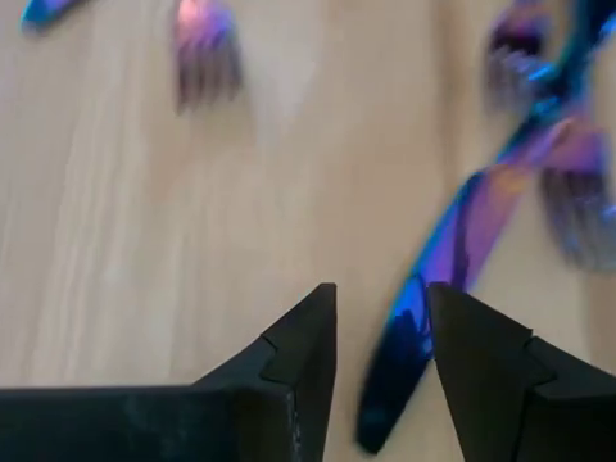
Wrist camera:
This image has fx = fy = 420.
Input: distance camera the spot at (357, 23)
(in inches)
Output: The camera is 7 inches from the spot at (357, 23).
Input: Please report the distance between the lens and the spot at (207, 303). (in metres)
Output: It's roughly 0.15 metres from the lens.
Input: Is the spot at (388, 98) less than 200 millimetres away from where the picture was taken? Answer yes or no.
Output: Yes
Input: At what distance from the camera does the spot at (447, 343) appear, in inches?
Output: Approximately 3 inches.
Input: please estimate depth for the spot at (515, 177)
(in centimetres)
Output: Approximately 15 centimetres.
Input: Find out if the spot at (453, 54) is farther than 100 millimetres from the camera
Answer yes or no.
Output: Yes
